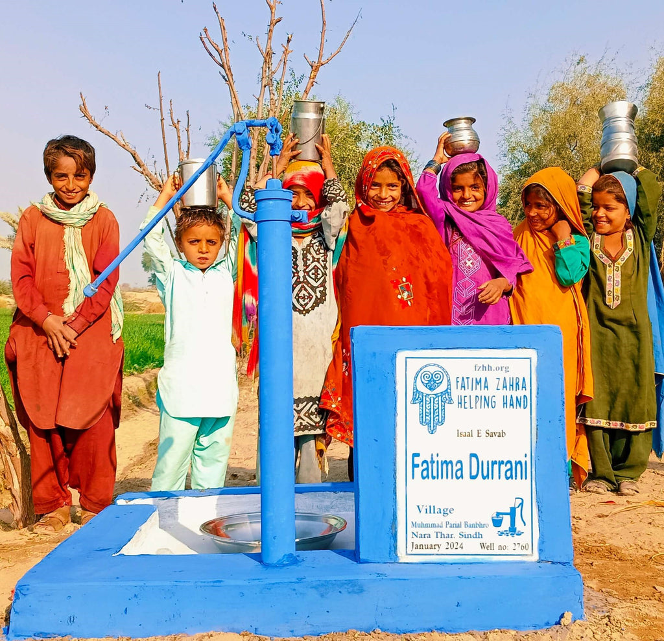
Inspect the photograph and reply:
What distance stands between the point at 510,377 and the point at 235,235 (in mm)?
1870

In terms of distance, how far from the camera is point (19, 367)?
376 centimetres

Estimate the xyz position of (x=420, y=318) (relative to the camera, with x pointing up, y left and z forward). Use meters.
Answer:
(0.01, -0.46, 3.82)

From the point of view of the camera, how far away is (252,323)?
13.3 feet

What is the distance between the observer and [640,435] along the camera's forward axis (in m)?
4.64

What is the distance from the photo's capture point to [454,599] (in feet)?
7.30

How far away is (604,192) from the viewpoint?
455 cm

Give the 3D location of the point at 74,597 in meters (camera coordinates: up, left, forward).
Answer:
(-0.82, 0.76, 2.19)

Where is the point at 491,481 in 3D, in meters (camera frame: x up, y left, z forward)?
(-0.51, -0.51, 2.37)

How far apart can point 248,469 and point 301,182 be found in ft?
8.60

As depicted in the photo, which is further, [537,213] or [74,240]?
[537,213]

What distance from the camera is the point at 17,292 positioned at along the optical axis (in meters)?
3.76

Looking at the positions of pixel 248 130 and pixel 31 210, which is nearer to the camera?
pixel 248 130

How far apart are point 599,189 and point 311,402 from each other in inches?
88.5

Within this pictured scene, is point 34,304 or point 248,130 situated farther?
point 34,304

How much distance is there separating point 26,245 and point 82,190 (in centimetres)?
40

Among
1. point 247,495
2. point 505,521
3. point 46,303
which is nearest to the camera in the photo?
point 505,521

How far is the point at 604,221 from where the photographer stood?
457cm

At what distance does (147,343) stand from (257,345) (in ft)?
34.8

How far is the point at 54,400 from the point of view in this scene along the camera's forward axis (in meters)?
3.76

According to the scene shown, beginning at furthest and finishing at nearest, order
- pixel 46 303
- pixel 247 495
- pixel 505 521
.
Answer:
1. pixel 46 303
2. pixel 247 495
3. pixel 505 521

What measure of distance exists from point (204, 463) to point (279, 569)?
1614 millimetres

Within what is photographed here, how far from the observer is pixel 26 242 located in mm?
3818
